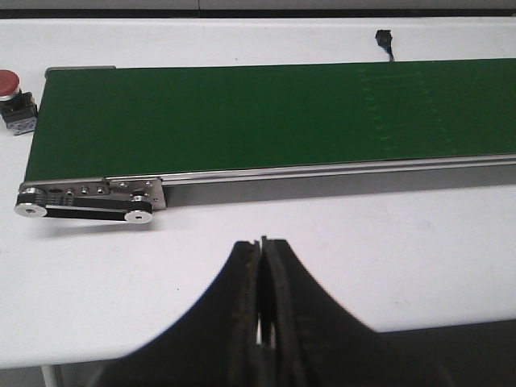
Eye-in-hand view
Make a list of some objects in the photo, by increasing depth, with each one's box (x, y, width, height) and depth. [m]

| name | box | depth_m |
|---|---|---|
| green conveyor belt | [25, 59, 491, 122] | 0.424 |
| red push button | [0, 69, 19, 29] | 0.441 |
| black cable connector | [375, 30, 19, 32] | 0.612 |

